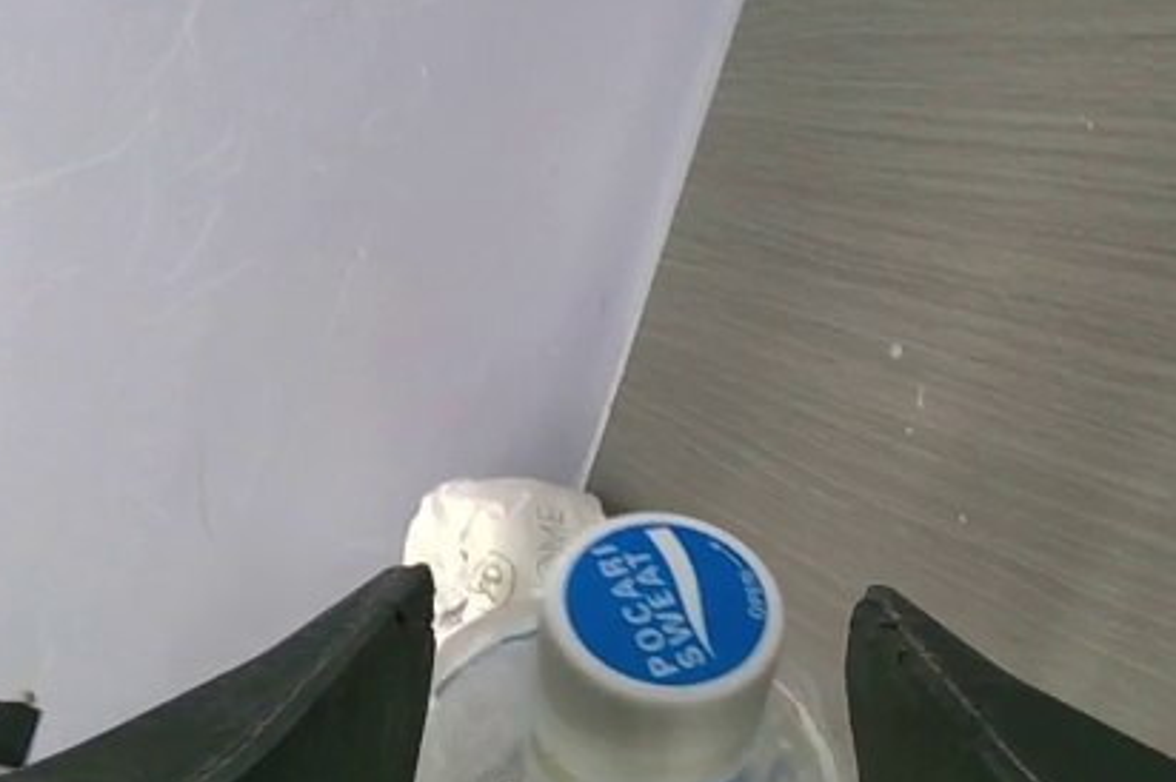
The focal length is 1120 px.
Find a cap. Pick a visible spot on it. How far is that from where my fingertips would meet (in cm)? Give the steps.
Where the fingertips would meet: at (634, 607), depth ≈ 14.9 cm
Cap: at (660, 609), depth ≈ 13.0 cm
Ahead = object depth − fingertip depth = 13.0 − 14.9 = -1.9 cm
Right of the fingertips ≈ 0.3 cm
Down from the fingertips ≈ -0.2 cm
Distance = √(ahead² + right² + down²) = √((-1.9)² + 0.3² + (-0.2)²) = 1.9 cm
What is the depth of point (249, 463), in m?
0.698
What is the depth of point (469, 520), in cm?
66.7
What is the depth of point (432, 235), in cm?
71.6
